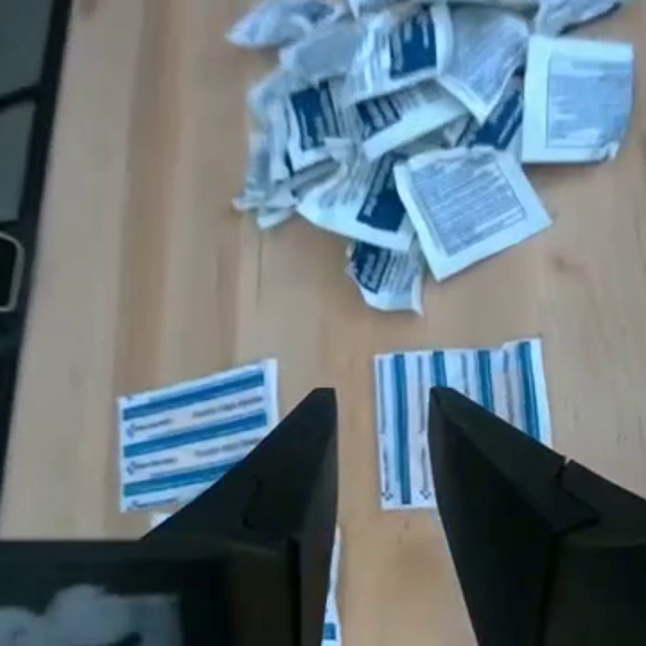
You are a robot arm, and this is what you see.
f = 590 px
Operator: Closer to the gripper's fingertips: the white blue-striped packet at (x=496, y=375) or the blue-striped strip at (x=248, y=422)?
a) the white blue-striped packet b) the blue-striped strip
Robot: a
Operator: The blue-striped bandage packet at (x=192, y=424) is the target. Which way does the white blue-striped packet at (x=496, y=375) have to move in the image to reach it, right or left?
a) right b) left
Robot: b
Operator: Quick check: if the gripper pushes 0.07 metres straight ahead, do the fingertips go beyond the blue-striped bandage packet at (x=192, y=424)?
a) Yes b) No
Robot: b
